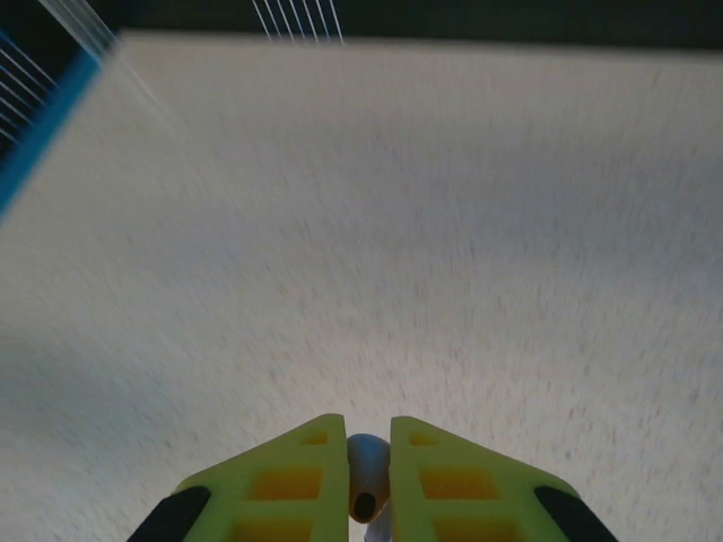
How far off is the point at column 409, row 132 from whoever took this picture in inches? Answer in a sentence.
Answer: From the look of it, the point at column 409, row 132 is 19.0 inches from the camera.
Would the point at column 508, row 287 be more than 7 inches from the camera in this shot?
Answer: yes
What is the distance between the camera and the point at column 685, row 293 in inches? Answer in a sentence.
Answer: Seen from the camera, the point at column 685, row 293 lies at a depth of 14.0 inches.
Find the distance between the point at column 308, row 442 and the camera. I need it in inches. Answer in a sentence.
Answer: The point at column 308, row 442 appears at a camera distance of 3.1 inches.
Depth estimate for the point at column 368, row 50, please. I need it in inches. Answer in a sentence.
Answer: In camera coordinates, the point at column 368, row 50 has a depth of 21.6 inches.
